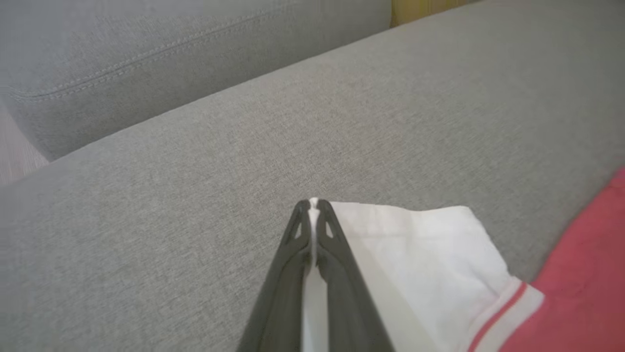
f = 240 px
> From where this photo was taken, how far away is the surface at (x=189, y=327) in mm?
about 118 millimeters
> Distance of the surface at (x=312, y=68) from the lens in mm?
about 211 millimeters
> Check whether the distance from the camera to the surface at (x=195, y=161) is below 70 millimeters.
no
> Depth check: is the surface at (x=387, y=257) in front of the surface at (x=345, y=193) from the camera's point of view?
yes
